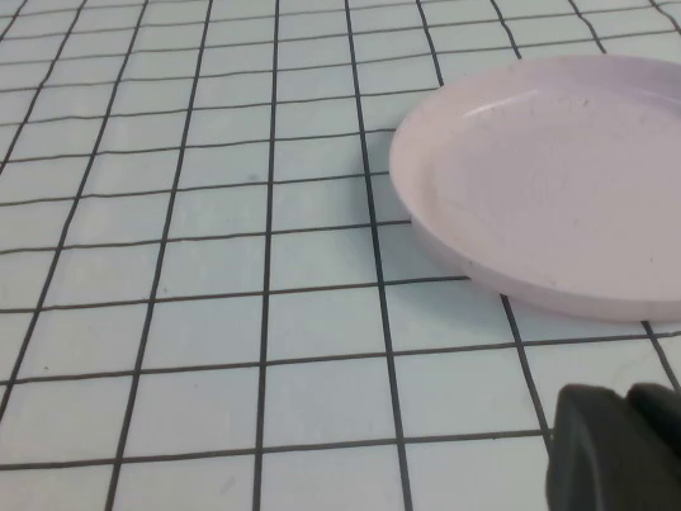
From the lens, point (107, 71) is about 49.6 cm away.
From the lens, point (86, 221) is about 37.3 cm away.
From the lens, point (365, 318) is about 30.8 cm away.
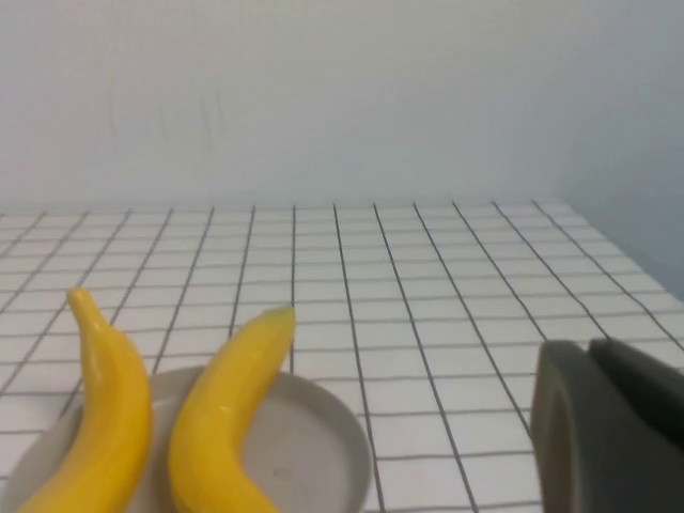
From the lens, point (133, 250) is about 61.1 cm away.
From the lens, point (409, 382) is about 43.2 cm away.
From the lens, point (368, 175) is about 69.2 cm away.
